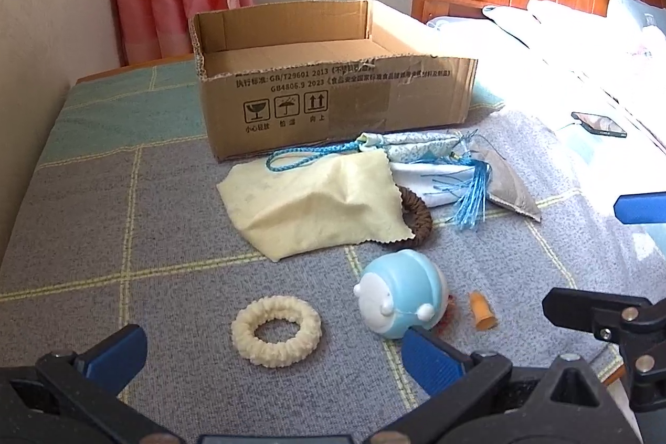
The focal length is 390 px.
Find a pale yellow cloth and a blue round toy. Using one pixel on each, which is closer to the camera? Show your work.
Pale yellow cloth: pixel (341, 199), depth ~ 23.8 cm
Blue round toy: pixel (400, 292), depth ~ 17.7 cm
Compare the depths: 17.7 < 23.8
Answer: blue round toy
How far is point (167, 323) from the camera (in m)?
0.216
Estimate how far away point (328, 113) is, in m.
0.307
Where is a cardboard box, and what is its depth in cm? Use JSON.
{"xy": [286, 74], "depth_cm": 27.3}
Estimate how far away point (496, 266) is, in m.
0.233
